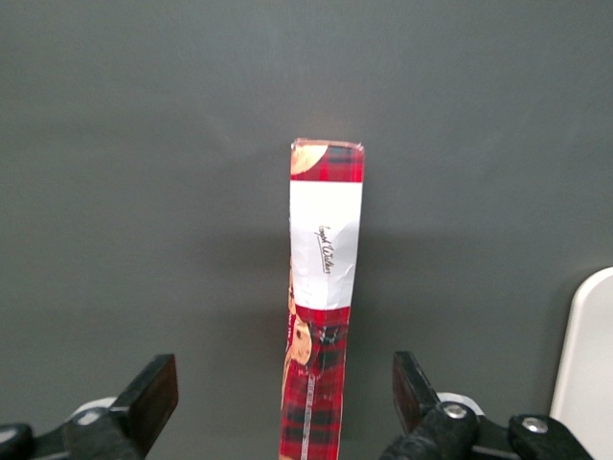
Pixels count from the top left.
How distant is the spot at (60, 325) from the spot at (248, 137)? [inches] Roughly 9.6 in in a straight line.
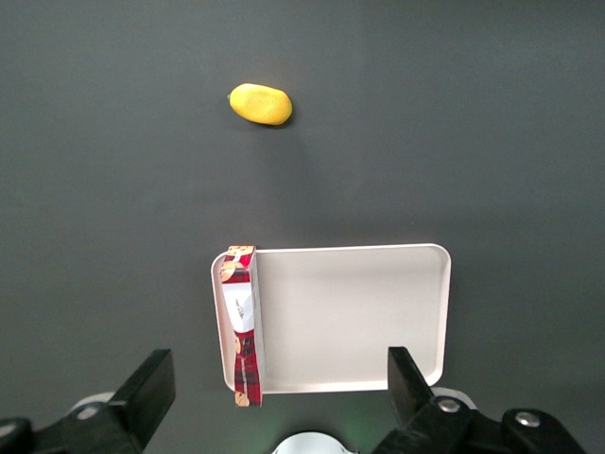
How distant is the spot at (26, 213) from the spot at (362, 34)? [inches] Roughly 22.0 in in a straight line.
